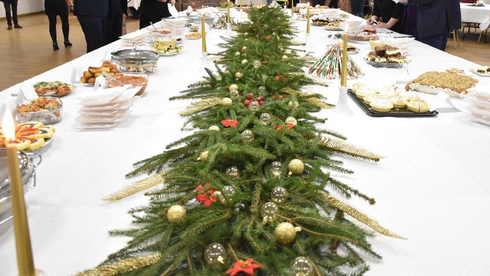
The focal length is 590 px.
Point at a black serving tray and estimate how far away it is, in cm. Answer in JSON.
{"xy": [391, 112], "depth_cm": 290.2}
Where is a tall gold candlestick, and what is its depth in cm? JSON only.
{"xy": [344, 60], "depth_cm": 285.6}
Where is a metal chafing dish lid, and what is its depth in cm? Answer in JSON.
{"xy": [135, 55], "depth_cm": 370.0}
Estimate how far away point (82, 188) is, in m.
2.285
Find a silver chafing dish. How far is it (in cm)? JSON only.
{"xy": [136, 59], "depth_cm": 358.9}
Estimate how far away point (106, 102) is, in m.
2.736
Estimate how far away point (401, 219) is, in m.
2.128
